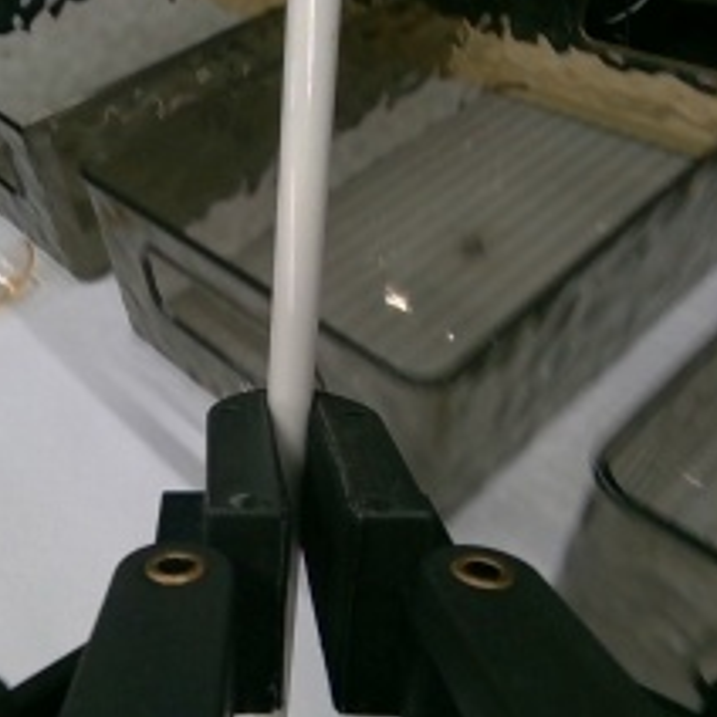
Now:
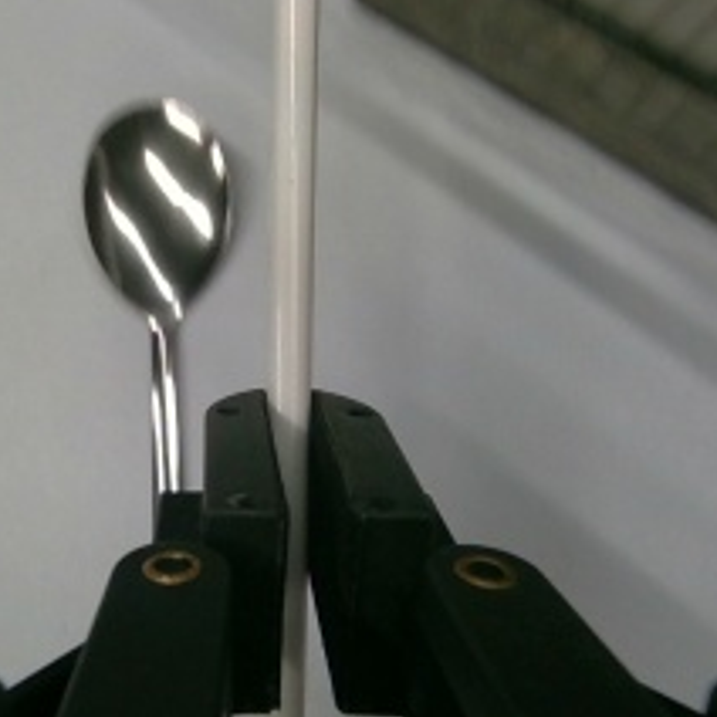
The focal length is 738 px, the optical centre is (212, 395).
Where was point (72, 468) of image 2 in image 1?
out of view
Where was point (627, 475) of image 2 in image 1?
out of view
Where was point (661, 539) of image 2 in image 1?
out of view
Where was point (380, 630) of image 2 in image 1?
on the gripper
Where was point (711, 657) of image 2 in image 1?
out of view
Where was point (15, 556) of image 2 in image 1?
out of view
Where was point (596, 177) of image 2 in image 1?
out of view
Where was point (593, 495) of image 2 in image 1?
out of view
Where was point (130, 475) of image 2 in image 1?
out of view
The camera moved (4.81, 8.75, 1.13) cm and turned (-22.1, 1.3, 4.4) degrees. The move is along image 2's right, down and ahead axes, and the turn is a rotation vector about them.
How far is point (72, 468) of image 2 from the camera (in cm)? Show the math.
In image 1: out of view, so can't triangulate
Estimated depth ≈ 17.0 cm
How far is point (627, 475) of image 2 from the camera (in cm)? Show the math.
In image 1: out of view, so can't triangulate
Estimated depth ≈ 14.8 cm
